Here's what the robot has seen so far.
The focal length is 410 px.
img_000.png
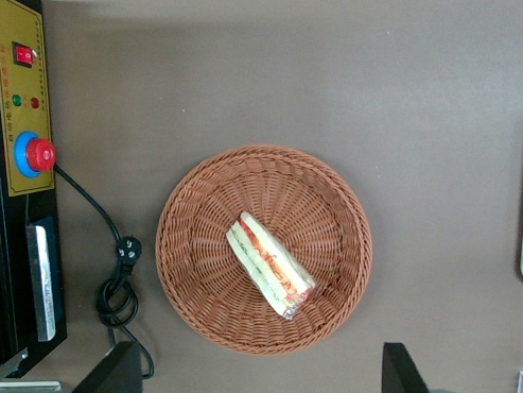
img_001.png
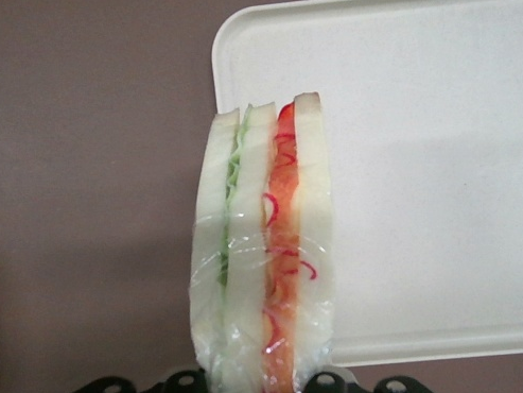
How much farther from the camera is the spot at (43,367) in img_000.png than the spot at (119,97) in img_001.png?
33.9 cm

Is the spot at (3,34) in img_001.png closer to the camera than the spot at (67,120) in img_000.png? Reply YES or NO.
YES

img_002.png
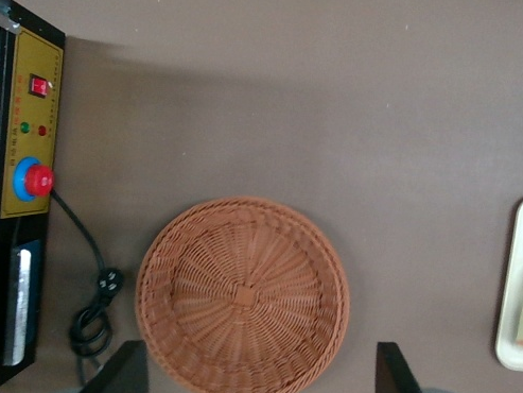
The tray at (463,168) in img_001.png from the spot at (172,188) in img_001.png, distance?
around 21.8 cm

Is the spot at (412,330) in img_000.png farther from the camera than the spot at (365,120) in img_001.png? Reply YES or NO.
YES

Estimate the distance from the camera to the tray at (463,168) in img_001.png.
around 29.3 cm

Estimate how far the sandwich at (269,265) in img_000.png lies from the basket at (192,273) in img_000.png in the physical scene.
around 14.2 cm

